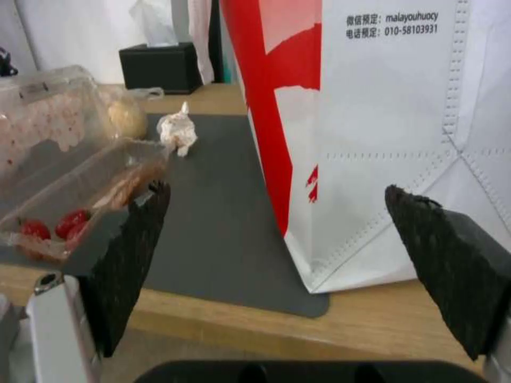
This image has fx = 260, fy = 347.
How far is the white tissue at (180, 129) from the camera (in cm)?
43.3
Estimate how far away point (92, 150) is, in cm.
43.8
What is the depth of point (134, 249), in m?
0.09
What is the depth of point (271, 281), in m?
0.24
